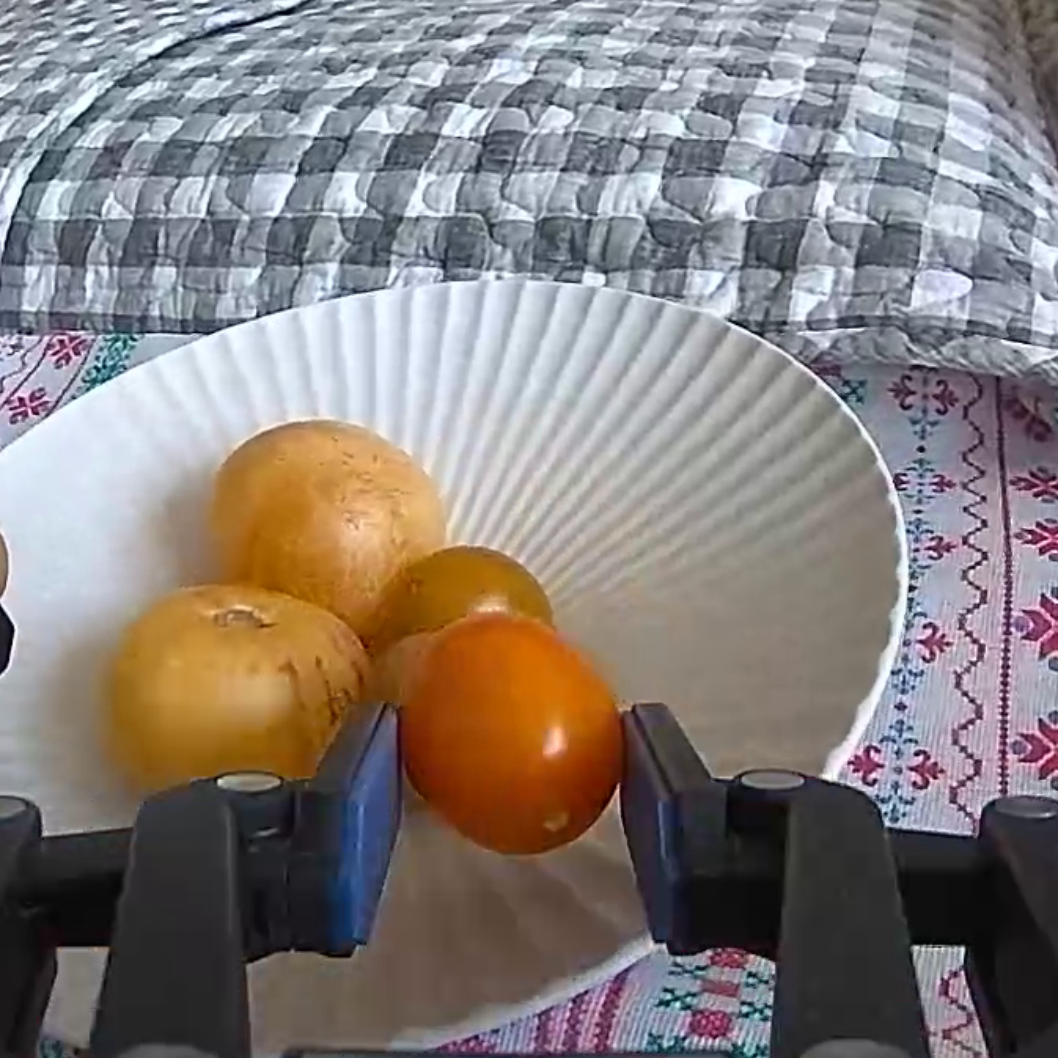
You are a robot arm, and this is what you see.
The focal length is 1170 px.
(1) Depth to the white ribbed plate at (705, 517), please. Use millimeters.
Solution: 238 millimeters.
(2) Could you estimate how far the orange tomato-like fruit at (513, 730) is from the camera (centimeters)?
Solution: 14.1 centimeters.
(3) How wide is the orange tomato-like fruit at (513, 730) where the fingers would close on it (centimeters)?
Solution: 3.1 centimeters.
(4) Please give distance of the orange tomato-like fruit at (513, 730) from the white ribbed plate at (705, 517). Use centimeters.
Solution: 10.7 centimeters.
